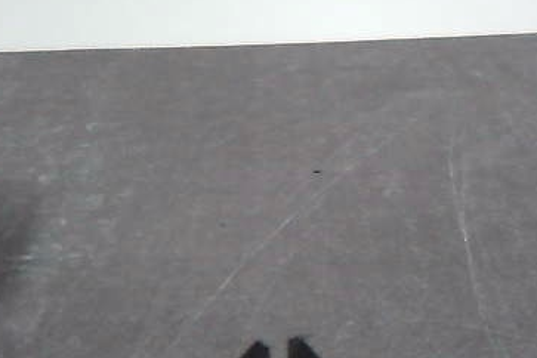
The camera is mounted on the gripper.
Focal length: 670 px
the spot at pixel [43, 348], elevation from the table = 0.0 inches
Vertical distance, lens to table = 8.7 inches
